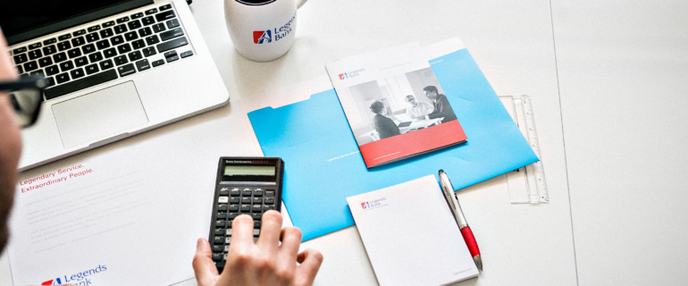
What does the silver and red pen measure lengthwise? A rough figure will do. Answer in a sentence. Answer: The longest visible dimension of the silver and red pen is 13 cm.
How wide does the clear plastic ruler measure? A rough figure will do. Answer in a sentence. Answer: From the image, the width of the clear plastic ruler is estimated at 5 cm.
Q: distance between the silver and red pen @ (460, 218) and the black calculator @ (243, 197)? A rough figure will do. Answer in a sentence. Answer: The 3D distance between the silver and red pen @ (460, 218) and the black calculator @ (243, 197) comes to 25 cm.
